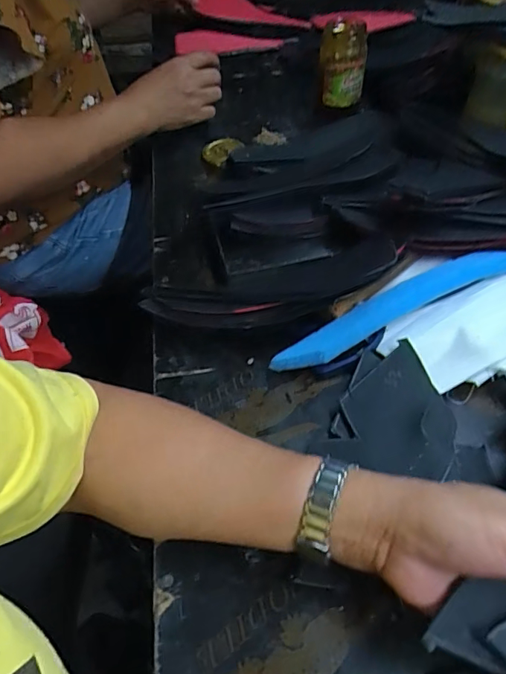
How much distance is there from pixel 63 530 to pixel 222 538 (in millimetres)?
809

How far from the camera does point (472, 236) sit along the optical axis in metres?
0.42

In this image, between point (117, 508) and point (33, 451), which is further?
point (117, 508)

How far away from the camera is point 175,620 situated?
0.29 meters

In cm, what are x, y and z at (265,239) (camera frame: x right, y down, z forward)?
(1.2, -9.6, 46.6)

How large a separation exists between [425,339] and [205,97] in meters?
0.43

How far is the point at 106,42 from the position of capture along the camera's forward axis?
1.59 metres

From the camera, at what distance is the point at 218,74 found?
0.61 m

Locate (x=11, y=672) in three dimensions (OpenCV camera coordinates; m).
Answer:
(-0.091, 0.127, 0.179)

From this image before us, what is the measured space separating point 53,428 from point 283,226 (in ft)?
0.96

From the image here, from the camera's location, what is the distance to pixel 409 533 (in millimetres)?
241

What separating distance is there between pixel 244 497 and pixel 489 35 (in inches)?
18.80

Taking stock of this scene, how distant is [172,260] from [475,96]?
1.232 feet

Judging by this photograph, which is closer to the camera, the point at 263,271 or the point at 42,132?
the point at 263,271

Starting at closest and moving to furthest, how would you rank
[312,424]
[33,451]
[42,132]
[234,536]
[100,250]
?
[33,451] < [234,536] < [312,424] < [42,132] < [100,250]

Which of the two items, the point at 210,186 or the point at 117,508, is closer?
the point at 117,508

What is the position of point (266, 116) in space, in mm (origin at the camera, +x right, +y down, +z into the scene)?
(18, -310, 665)

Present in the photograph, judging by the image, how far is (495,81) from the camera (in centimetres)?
49.6

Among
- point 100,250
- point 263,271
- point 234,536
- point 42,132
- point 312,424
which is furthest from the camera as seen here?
point 100,250

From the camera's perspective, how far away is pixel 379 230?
432 mm

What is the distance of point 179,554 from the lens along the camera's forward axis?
1.030 ft

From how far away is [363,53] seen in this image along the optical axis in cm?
57.8

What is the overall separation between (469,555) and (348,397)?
0.16 metres
